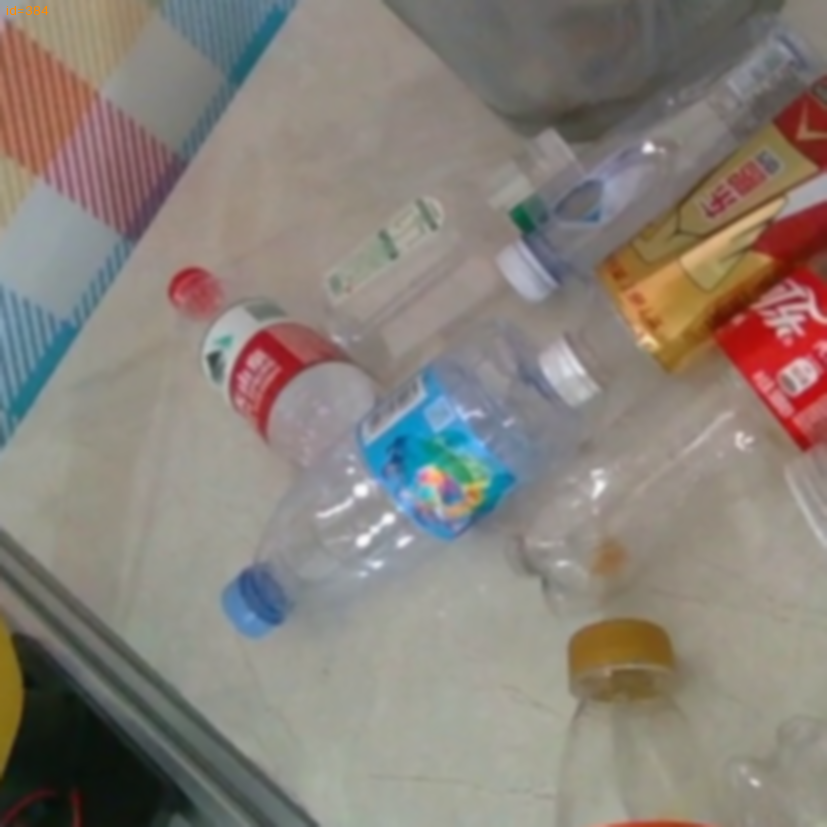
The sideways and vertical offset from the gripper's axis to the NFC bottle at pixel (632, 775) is 48mm right and 222mm down.
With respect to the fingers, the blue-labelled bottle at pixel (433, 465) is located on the left.
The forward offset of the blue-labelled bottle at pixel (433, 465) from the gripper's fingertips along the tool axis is 274mm.
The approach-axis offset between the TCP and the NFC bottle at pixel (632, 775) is 153mm.
